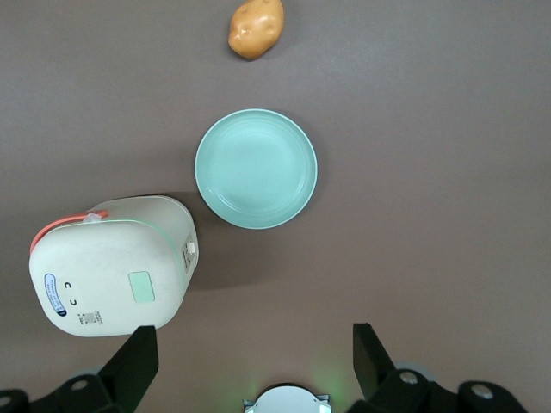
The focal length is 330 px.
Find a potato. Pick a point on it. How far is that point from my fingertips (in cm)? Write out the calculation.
Where the fingertips would meet: pixel (258, 321), depth ≈ 15.5 cm
Potato: pixel (255, 27), depth ≈ 45.7 cm
Forward = object depth − fingertip depth = 45.7 − 15.5 = 30.2 cm
Right of the fingertips ≈ -2.4 cm
Down from the fingertips ≈ -30.2 cm
Straight-line distance = √(forward² + right² + down²) = √(30.2² + (-2.4)² + (-30.2)²) = 42.8 cm
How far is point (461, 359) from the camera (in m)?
0.695
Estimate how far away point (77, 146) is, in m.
0.552
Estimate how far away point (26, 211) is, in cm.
58.5
